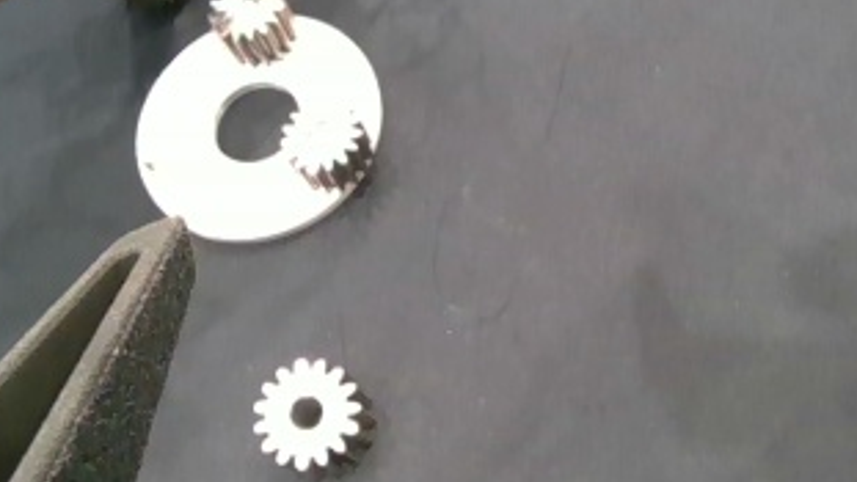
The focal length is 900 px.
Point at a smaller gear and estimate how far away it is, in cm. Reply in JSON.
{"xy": [318, 425], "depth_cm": 40.1}
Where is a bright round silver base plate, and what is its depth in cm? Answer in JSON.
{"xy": [243, 202], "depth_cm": 47.1}
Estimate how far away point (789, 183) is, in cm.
43.9
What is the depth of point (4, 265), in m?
0.492
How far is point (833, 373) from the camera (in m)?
0.406
